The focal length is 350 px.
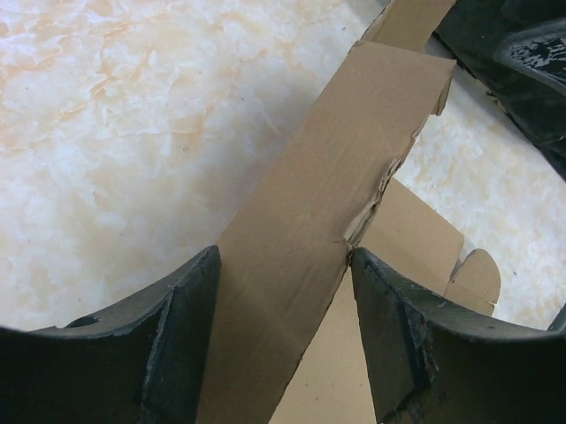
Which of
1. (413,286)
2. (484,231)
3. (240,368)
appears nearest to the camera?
(413,286)

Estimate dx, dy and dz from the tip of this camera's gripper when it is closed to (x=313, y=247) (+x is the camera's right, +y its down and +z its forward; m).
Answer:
(0.010, -0.004, 0.000)

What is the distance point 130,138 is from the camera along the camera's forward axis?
328 millimetres

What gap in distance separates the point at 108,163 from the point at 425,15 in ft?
0.947

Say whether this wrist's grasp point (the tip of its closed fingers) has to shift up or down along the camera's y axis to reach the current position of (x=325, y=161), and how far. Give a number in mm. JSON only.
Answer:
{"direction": "up", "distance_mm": 44}

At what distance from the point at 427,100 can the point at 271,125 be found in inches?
8.87

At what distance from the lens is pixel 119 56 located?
34.1cm

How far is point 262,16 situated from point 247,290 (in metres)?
0.375

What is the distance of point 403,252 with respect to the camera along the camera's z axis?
0.395 metres

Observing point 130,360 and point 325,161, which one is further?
point 325,161

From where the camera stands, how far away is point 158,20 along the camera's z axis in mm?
363

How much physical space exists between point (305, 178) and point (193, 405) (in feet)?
0.339

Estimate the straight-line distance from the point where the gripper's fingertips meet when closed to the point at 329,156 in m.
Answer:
0.054

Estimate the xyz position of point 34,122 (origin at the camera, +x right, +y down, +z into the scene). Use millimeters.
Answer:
(-225, -80, 303)

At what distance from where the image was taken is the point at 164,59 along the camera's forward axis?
35.6 centimetres

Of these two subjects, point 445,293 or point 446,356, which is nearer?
point 446,356

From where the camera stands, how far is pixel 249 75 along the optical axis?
15.18 inches

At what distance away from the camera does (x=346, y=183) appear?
16.2 cm

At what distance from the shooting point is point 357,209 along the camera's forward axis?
15.5 centimetres

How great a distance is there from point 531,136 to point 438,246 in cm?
25.8

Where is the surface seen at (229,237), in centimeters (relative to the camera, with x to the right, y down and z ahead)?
(-2.6, 1.1, 15.6)

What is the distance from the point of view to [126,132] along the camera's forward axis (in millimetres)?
328

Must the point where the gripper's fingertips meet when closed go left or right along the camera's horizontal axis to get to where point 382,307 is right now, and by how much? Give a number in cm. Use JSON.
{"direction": "right", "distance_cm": 2.8}

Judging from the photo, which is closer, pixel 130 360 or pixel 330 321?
pixel 130 360

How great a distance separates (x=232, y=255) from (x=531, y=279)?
0.475 meters

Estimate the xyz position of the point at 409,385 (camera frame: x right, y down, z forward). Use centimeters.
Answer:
(2.9, 4.1, 8.1)

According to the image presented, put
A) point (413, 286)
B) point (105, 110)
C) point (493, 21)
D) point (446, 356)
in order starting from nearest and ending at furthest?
point (446, 356)
point (413, 286)
point (105, 110)
point (493, 21)
